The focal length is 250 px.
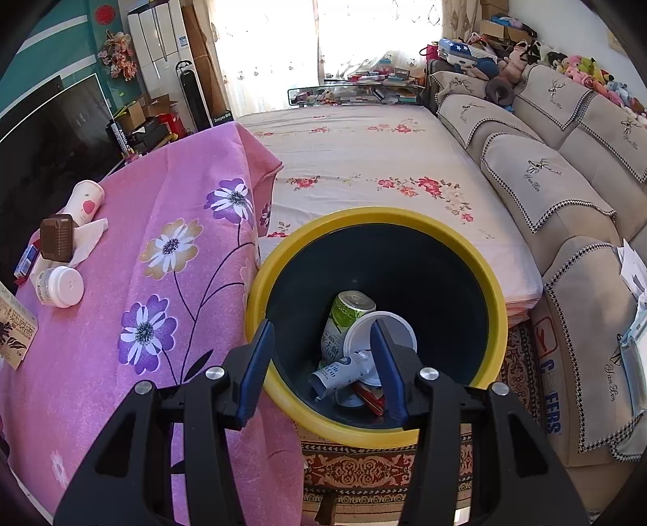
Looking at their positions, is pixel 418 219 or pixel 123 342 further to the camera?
pixel 418 219

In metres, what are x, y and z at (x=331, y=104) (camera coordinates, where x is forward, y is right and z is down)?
(1.934, 0.099, -1.465)

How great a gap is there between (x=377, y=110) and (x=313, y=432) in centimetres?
217.9

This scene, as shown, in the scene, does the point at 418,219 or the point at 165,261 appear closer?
the point at 165,261

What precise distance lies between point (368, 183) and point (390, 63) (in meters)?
1.879

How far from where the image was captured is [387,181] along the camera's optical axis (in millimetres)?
1086

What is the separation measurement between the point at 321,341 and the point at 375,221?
196 mm

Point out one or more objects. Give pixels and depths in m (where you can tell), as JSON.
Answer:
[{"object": "squeezed tube", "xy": [344, 372], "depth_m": 0.258}, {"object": "fallen white paper cup", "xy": [83, 202]}, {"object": "brown ridged plastic tray", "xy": [59, 237]}, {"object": "green drink can", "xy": [344, 320], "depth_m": 0.323}]

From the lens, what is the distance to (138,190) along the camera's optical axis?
28.3 cm

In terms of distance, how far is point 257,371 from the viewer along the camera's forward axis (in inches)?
3.47

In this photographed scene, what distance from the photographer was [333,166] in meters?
1.204

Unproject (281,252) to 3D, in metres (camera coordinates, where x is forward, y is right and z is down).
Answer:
(0.244, -0.039, -0.012)

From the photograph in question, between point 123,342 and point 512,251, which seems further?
point 512,251

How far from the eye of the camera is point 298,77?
80.06 inches

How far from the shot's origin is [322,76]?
2038 mm

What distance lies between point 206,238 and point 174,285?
0.051 metres

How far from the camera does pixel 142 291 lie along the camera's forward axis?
0.579ft

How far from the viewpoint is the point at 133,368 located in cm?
13.4
